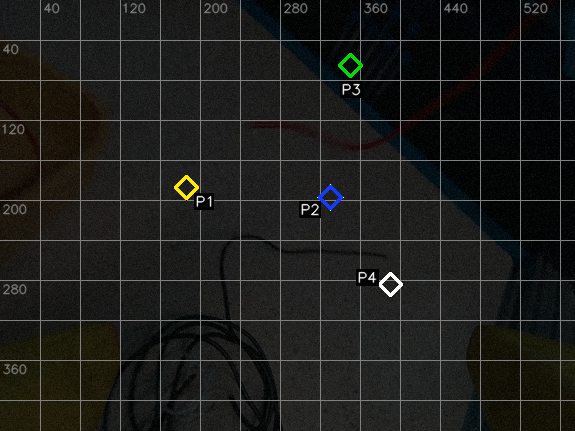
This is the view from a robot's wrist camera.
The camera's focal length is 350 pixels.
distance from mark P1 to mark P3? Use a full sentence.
Taking depth into account, mark P1 and mark P3 are 16.4 in apart.

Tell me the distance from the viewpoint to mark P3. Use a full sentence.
The estimated depth of mark P3 from the camera is 24.0 in.

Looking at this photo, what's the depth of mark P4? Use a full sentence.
From the look of it, mark P4 is 14.9 in from the camera.

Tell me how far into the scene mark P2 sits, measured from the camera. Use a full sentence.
The distance between the camera and mark P2 comes out to 16.5 in.

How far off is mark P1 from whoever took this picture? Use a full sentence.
Relative to the camera, mark P1 sits at a depth of 13.2 in.

